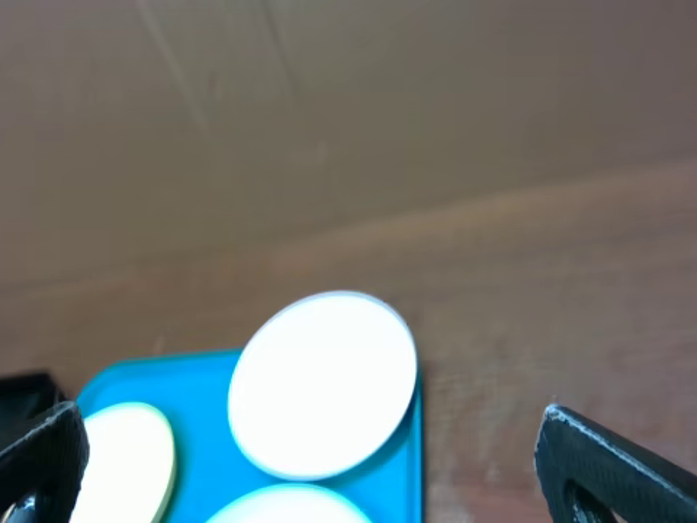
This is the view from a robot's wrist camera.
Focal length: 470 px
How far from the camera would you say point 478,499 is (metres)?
0.349 m

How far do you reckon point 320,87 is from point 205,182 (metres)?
0.221 m

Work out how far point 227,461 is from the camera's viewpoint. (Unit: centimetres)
43.1 cm

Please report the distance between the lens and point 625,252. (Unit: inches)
19.0 in

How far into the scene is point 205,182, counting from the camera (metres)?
0.663 m

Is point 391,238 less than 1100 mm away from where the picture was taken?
yes

